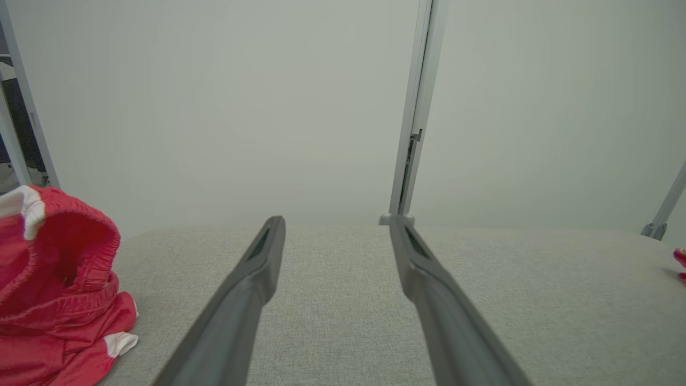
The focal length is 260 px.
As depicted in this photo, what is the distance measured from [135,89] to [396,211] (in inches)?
30.06

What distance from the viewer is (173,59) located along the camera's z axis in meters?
0.601

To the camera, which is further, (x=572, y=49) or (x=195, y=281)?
(x=572, y=49)

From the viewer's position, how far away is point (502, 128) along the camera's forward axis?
0.729 metres

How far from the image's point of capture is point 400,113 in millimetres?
697

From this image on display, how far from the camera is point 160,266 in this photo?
33.2cm

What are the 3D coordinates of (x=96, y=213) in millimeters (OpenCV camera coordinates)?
(-185, 6, 191)

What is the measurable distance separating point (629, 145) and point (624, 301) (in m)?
0.791

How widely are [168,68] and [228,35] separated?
166mm

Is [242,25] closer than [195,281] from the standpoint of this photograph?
No

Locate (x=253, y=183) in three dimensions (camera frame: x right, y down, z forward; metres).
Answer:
(-0.251, -0.063, 0.741)

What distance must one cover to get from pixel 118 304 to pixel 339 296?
0.689 feet

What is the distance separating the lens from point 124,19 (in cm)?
55.8

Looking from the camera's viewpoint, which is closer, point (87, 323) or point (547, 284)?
point (87, 323)

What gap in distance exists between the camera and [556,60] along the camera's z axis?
662mm

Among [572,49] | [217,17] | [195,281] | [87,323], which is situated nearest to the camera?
[87,323]

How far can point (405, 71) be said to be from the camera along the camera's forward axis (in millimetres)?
655

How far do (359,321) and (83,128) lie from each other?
842 mm

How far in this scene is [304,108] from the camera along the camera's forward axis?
671 mm

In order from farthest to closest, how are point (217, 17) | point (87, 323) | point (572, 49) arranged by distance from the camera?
point (572, 49), point (217, 17), point (87, 323)

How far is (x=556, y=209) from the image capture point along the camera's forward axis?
85.2cm

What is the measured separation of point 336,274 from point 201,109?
57.7 cm

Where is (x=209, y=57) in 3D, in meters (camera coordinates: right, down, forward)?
(-0.312, -0.349, 0.607)
